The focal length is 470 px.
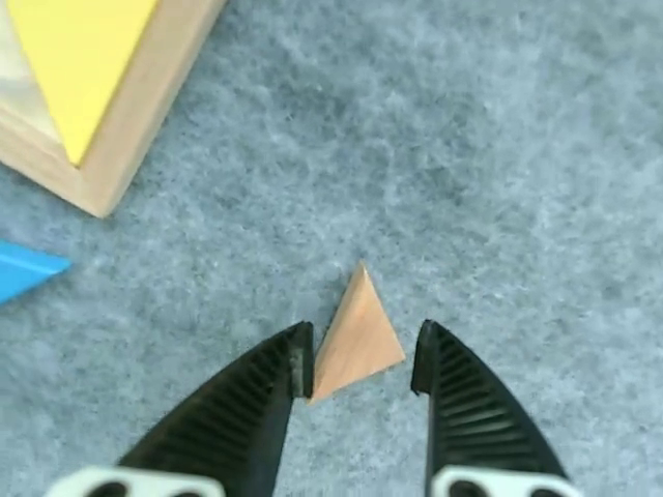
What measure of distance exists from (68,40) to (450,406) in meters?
0.115

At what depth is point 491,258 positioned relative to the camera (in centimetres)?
13.3

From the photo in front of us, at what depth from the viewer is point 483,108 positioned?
0.117 m

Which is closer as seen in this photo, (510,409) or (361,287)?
(510,409)

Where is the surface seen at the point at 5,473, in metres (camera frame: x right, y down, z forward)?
(-0.129, 0.086, 0.176)

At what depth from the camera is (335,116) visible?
0.120 m

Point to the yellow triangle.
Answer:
(78,53)

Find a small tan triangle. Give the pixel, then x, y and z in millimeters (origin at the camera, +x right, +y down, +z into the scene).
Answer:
(354, 329), at (4, 24, 137)

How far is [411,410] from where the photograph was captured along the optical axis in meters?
0.158

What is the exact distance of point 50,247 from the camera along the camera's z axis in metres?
0.138

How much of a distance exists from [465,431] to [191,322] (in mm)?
93

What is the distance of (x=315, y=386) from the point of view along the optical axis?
0.145 meters

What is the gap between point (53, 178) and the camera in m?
0.120

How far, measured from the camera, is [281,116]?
120 mm

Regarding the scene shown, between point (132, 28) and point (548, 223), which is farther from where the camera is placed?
point (548, 223)

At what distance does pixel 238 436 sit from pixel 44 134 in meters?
0.088

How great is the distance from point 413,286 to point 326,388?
42mm

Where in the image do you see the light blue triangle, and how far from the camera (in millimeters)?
[26,271], 132 millimeters

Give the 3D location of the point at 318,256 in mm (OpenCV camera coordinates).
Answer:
(-7, 2, 136)

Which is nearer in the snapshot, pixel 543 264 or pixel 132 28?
pixel 132 28
